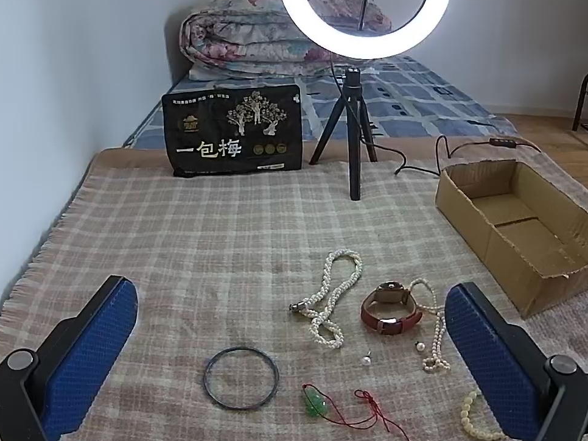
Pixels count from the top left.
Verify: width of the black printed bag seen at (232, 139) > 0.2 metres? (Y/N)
N.

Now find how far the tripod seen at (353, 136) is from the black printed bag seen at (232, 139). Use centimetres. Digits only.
20.2

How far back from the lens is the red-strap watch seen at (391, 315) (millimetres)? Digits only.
370

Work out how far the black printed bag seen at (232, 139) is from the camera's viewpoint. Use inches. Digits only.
24.9

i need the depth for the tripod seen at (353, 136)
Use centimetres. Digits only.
58.7

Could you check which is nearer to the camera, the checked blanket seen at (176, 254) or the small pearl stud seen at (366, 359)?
small pearl stud

